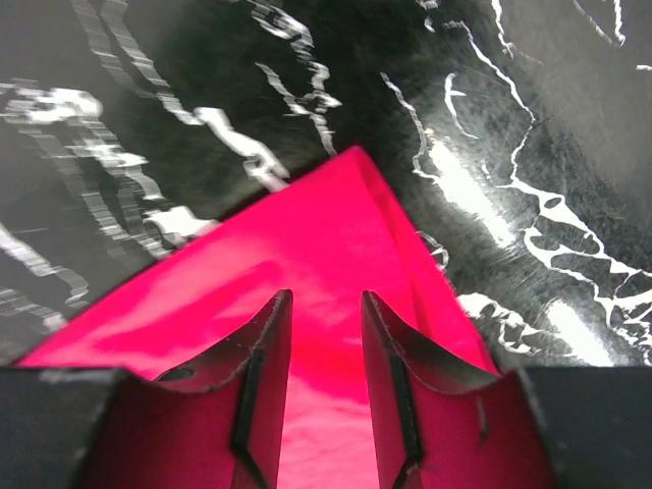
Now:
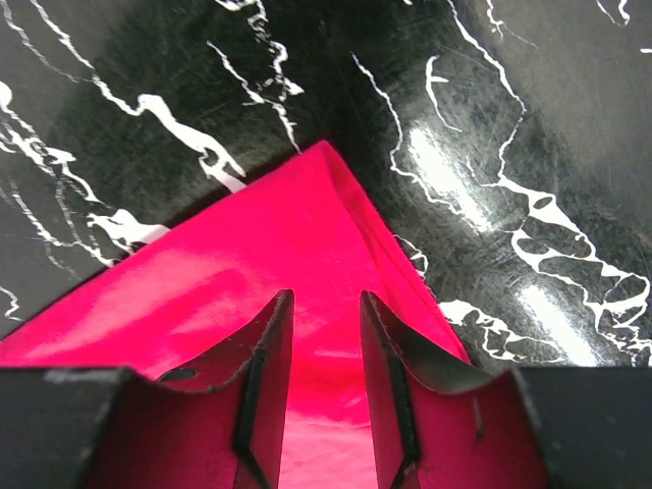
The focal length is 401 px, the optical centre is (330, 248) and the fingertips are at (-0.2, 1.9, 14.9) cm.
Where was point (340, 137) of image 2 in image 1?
[371, 143]
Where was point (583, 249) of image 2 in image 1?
[592, 246]
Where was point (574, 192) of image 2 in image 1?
[581, 193]
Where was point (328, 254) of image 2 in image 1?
[357, 247]
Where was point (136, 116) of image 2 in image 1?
[194, 126]
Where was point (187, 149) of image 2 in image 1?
[234, 154]
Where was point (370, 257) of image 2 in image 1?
[396, 251]
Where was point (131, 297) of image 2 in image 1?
[182, 285]
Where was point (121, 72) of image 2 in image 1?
[187, 89]
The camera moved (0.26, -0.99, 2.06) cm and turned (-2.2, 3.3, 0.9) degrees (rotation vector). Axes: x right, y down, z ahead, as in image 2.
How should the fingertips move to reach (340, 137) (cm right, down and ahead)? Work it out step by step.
In image 1: (371, 143)
Lens distortion: small, but there's too little parallax to triangulate reliably
Depth by eye ≈ 14.7 cm
Right of the camera = (x - centre x) × depth / focal length = (340 - 330) × 14.7 / 401 = 0.4 cm
Down from the camera = (y - centre y) × depth / focal length = (137 - 248) × 14.7 / 401 = -4.1 cm
Offset = (right, down, depth) - fingertips = (0.4, -4.1, 14.7) - (-0.2, 1.9, 14.9) = (0.6, -6.0, -0.2) cm
Between the fingers? no
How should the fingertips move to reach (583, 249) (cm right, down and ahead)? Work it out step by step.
In image 1: (592, 246)
Lens distortion: small
Without the rotation = (592, 246) rotated by (2.2, -3.3, -0.9) degrees = (560, 227)
Parallax in x = 560 - 583 = -23 px
Pixels from centre = 560 - 330 = 230 px
Depth = (focal length × move right - pixels from centre × move ahead) / parallax = (401 × 0.26 - 230 × 2.06) / (-23) = (104.26 - 473.8) / (-23) = -369.54 / (-23) = 16.1 cm
Right of the camera = (x - centre x) × depth / focal length = (583 - 330) × 16.1 / 401 = 10.2 cm
Down from the camera = (y - centre y) × depth / focal length = (249 - 248) × 16.1 / 401 = 0.0 cm
Offset = (right, down, depth) - fingertips = (10.2, 0.0, 16.1) - (-0.2, 1.9, 14.9) = (10.4, -1.9, 1.2) cm
Between the fingers? no
